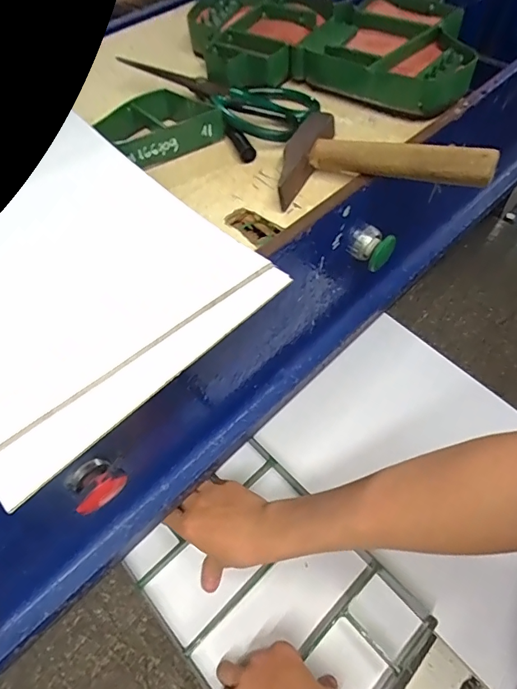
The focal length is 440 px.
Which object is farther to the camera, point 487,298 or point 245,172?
point 487,298

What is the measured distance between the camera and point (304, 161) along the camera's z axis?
0.373 m

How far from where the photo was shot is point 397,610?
18.70 inches

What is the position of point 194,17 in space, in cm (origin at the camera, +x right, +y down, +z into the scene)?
(-7.3, -37.1, 50.1)

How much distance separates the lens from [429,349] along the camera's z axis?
0.652 m

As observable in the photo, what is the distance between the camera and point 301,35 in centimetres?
48.9

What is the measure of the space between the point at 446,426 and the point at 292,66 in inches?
19.21

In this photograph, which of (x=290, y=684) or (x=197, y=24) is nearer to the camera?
(x=290, y=684)

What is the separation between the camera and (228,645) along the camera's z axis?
1.481 feet

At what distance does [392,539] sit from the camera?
1.132 ft

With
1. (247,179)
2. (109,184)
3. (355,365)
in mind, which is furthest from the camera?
(355,365)

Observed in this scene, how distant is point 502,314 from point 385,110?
1.363 ft

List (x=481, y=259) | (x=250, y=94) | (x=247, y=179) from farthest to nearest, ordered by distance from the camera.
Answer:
(x=481, y=259) > (x=250, y=94) > (x=247, y=179)

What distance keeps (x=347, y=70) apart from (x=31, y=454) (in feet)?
1.375

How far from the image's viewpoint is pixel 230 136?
0.420 metres

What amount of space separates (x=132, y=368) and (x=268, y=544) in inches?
9.86

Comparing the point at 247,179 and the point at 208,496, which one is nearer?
the point at 247,179

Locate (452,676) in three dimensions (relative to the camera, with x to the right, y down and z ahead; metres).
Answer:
(0.207, 0.354, 0.471)

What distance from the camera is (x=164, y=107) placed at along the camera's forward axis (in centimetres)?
43.1

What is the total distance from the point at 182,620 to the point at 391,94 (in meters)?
0.562

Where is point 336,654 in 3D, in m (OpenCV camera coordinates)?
(0.080, 0.320, 0.457)

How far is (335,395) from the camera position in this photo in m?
0.658

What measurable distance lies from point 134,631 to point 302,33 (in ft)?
2.216
